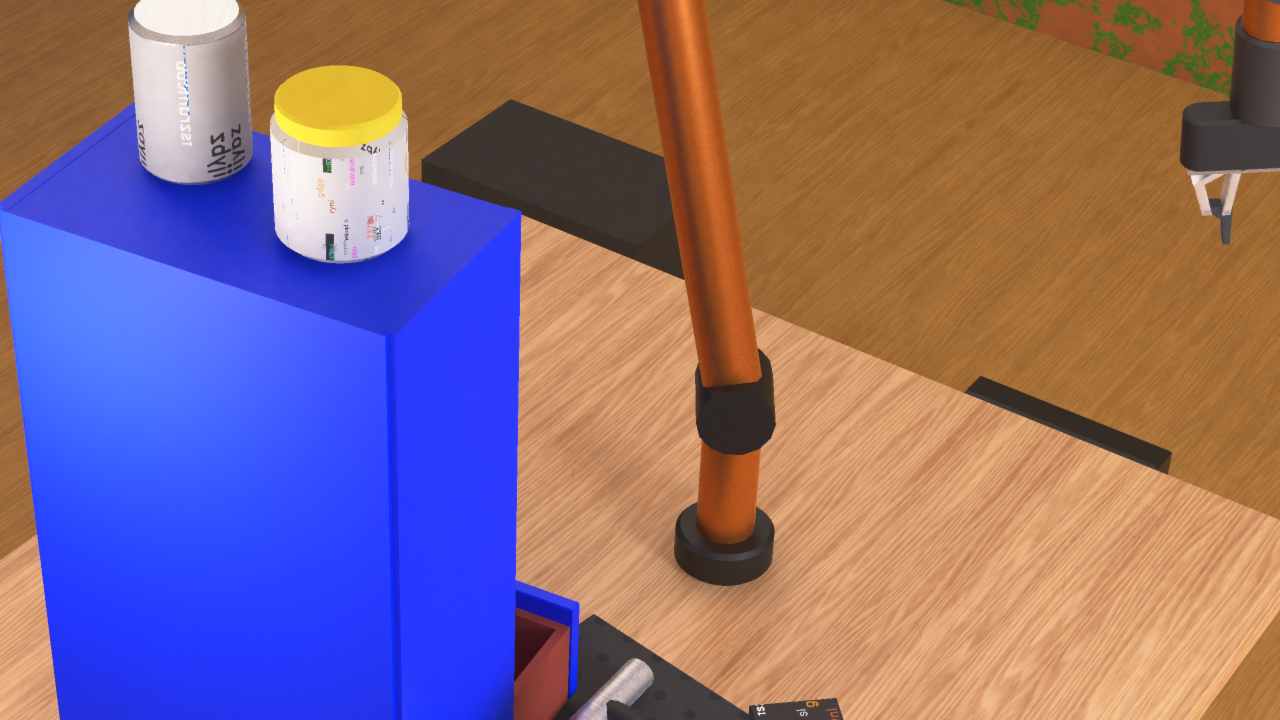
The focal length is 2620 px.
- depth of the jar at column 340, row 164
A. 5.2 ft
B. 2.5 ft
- A
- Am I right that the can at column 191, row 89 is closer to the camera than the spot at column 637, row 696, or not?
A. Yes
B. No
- A
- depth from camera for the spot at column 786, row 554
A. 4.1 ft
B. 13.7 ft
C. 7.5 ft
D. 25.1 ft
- C
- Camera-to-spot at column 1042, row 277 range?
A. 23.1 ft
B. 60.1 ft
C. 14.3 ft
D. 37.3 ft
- C
